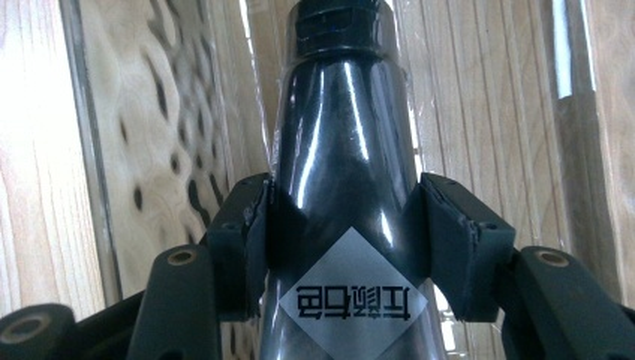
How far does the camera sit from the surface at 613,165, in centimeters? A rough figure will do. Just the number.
12

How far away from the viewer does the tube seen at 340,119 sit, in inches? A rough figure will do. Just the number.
3

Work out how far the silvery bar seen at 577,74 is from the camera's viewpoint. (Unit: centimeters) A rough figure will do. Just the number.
12

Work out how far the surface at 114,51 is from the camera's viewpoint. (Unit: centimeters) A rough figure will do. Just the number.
14

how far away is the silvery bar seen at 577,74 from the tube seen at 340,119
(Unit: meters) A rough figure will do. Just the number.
0.11

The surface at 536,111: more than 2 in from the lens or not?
Yes.

